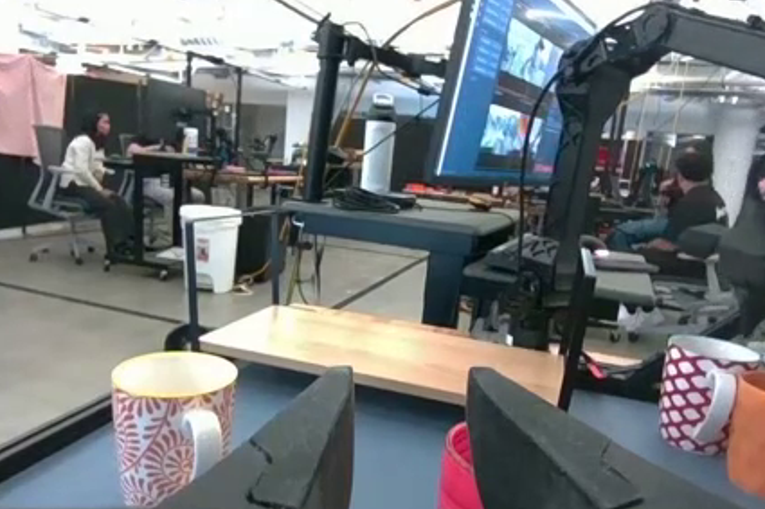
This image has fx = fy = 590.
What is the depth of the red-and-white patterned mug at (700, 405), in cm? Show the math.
True span ~ 11.6 cm
Edge pixels: (690, 450), (717, 340)
Span in pixels = sqrt((717 - 690)**2 + (450 - 340)**2) = 113 px
Depth = focal length * true span / span in pixels = 590 * 11.6 / 113 = 60.6 cm
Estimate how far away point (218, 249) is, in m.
3.682
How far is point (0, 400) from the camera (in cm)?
244.5
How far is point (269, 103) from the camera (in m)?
5.419
